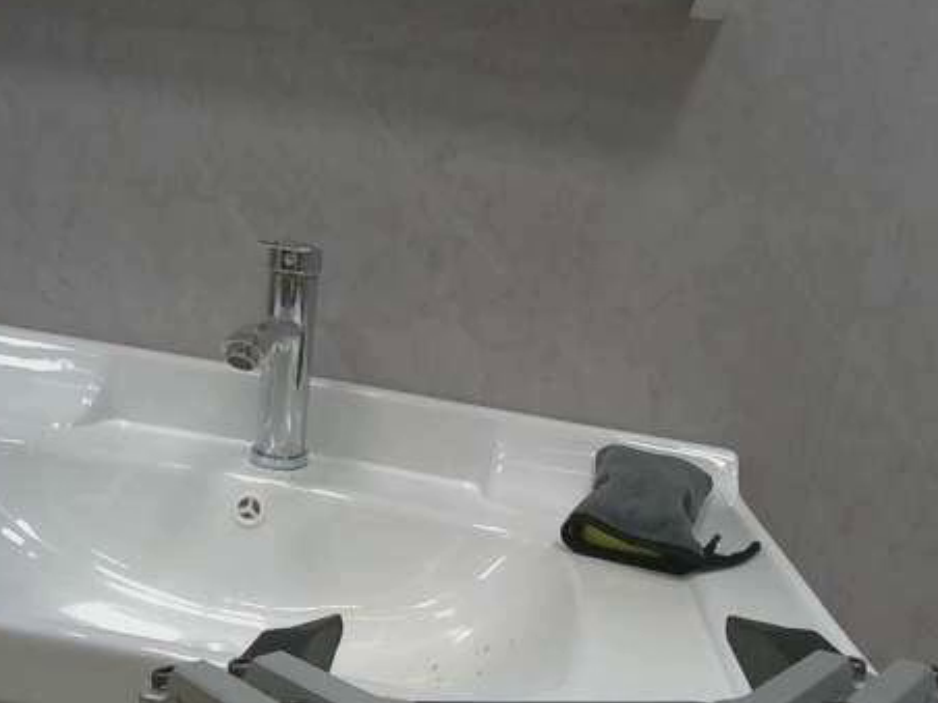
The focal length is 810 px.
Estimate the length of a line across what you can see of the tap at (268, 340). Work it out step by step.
Actual size: about 19.4 cm
Edges: (259, 466), (277, 240)
Size in the image = sqrt((277 - 259)^2 + (466 - 240)^2) = 227 px
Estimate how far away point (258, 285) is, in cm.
75.4
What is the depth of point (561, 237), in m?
0.72
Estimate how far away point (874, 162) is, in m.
0.69
